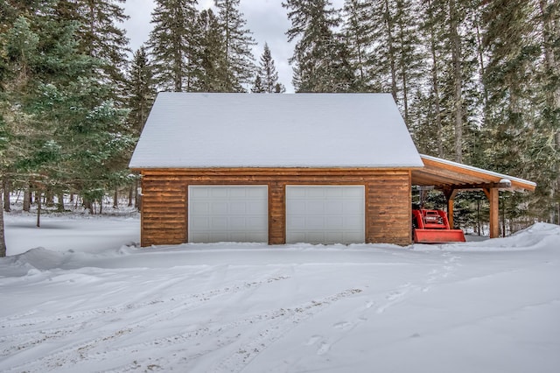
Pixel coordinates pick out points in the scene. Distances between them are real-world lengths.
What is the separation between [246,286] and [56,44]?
852 cm

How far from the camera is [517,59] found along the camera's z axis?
33.3ft

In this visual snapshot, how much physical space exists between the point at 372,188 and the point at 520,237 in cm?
479

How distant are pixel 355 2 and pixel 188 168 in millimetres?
16681

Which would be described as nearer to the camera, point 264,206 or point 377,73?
point 264,206

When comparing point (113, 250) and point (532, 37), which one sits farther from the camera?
point (532, 37)

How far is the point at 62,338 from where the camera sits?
129 inches

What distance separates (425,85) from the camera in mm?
18781

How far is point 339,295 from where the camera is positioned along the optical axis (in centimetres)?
462

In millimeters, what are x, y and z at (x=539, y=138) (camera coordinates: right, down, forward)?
(8901, -1636, 10617)

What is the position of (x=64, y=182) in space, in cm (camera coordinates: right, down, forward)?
(-683, -12, 980)

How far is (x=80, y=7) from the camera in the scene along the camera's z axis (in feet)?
53.9

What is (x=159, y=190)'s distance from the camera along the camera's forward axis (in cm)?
945

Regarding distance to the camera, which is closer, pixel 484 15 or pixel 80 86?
pixel 80 86

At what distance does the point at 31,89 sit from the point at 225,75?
12.9 m

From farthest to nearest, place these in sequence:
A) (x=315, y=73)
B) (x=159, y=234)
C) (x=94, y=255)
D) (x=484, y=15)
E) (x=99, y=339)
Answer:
(x=315, y=73)
(x=484, y=15)
(x=159, y=234)
(x=94, y=255)
(x=99, y=339)

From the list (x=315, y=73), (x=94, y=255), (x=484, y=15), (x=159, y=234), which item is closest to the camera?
(x=94, y=255)

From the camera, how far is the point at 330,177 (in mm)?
9586

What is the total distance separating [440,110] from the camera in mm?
18625

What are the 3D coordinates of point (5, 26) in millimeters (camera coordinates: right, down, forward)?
(-6984, -4066, 7879)

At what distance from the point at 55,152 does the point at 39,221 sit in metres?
12.1

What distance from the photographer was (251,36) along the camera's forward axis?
2217 cm

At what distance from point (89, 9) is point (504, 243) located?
22633 mm
